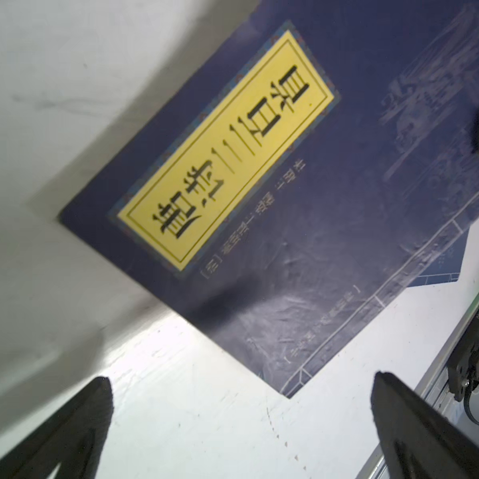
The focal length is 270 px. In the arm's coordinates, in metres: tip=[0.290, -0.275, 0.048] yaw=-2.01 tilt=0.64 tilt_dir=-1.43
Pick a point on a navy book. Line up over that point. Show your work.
Navy book: at (303, 178)
Where the gripper would land: (201, 339)
Offset right in the image ~ 0.033 m
Offset up in the image ~ 0.070 m
Image right, in the arm's axes = (cos(yaw), sin(yaw)) = (cos(-2.01), sin(-2.01)) = (-0.425, -0.905)
Image up, in the arm's axes = (-sin(yaw), cos(yaw)) = (0.905, -0.425)
Move = offset right * image right + offset up * image up = 0.033 * (-0.425, -0.905) + 0.070 * (0.905, -0.425) = (0.049, -0.060) m
Goal = tip + move = (0.290, -0.275) + (0.049, -0.060) = (0.339, -0.335) m
Distance to move = sqrt(0.049**2 + (-0.060)**2) = 0.077 m
Lined up before the move (within 0.02 m)? 0.077 >= 0.02, so no
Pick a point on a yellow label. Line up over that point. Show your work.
Yellow label: at (192, 193)
Where the gripper would land: (201, 339)
Offset right in the image ~ -0.010 m
Offset up in the image ~ 0.064 m
Image right, in the arm's axes = (cos(yaw), sin(yaw)) = (cos(-2.01), sin(-2.01)) = (-0.425, -0.905)
Image up, in the arm's axes = (-sin(yaw), cos(yaw)) = (0.905, -0.425)
Move = offset right * image right + offset up * image up = -0.010 * (-0.425, -0.905) + 0.064 * (0.905, -0.425) = (0.062, -0.018) m
Goal = tip + move = (0.290, -0.275) + (0.062, -0.018) = (0.352, -0.293) m
Distance to move = sqrt(0.062**2 + (-0.018)**2) = 0.065 m
Lined up before the move (within 0.02 m)? 0.065 >= 0.02, so no
